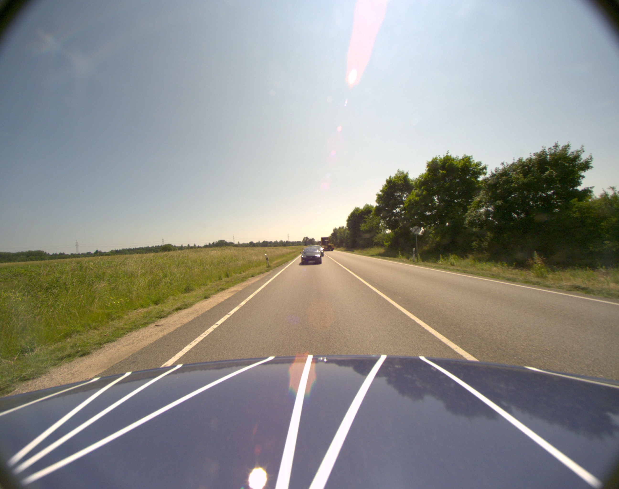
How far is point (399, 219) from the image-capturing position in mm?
28099

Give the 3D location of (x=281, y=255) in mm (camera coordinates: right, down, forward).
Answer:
(-4030, 1233, 29865)

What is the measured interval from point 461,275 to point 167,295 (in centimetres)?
1233

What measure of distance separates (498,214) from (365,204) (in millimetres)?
37997

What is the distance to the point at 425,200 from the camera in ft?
68.9

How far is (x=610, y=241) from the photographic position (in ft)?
29.1

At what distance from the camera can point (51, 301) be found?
5972mm

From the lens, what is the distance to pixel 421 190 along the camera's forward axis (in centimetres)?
2187

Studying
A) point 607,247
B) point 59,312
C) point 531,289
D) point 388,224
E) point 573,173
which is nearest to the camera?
point 59,312

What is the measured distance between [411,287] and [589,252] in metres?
8.38

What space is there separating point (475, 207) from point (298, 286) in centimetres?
1489

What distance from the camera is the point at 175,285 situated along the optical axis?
29.9 feet

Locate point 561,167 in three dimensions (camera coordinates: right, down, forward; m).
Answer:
(13.50, -4.31, 11.72)

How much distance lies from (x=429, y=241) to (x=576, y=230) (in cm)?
1383

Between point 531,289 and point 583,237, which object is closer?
point 531,289

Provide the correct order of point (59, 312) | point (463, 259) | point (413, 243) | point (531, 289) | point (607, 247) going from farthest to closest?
point (413, 243), point (463, 259), point (607, 247), point (531, 289), point (59, 312)

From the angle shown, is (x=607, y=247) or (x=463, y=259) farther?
(x=463, y=259)

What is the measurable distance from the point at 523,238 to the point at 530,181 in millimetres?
3421

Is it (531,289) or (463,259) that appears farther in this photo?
(463,259)

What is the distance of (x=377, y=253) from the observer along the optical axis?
94.2 ft

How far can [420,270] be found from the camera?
40.8 feet

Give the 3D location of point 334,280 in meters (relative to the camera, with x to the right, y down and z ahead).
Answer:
(1.10, 1.53, 9.88)

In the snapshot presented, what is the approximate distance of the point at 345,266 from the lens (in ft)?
52.0
